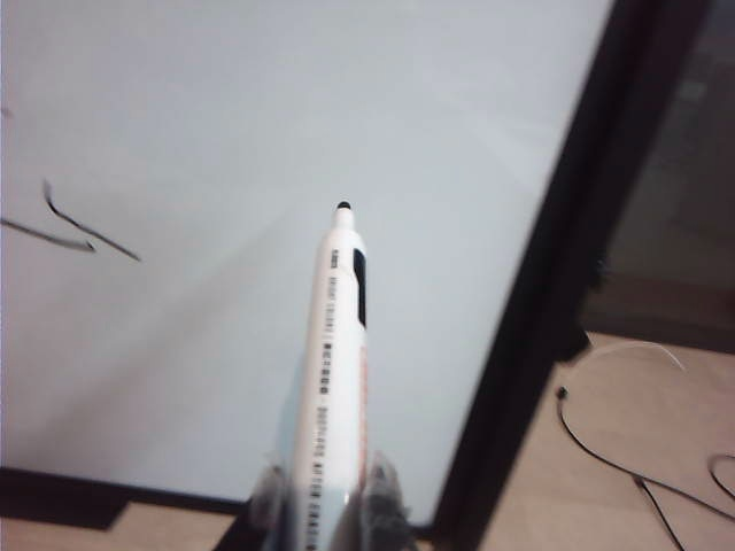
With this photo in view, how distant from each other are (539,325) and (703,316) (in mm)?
2355

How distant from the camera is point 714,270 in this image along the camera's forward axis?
84.49 inches

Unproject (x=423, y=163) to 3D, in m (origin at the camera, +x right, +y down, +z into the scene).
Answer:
(0.025, -0.057, 0.268)

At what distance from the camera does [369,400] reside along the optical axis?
1.110ft

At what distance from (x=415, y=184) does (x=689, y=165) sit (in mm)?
2082

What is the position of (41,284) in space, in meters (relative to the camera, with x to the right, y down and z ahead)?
(-0.197, 0.006, 0.311)

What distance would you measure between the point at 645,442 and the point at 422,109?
5.912 feet

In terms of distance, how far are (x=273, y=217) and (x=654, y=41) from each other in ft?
0.652

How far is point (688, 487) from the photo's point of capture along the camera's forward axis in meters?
1.542

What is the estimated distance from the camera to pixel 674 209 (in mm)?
2041

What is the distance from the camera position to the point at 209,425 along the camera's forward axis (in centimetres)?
35.6

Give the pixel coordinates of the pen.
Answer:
(337, 378)

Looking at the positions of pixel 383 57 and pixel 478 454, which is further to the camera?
pixel 478 454

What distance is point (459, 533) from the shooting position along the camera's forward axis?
1.239 ft

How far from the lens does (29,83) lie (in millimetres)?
259

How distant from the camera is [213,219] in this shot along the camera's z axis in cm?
28.8

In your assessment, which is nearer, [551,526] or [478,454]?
[478,454]

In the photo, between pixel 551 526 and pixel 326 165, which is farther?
pixel 551 526
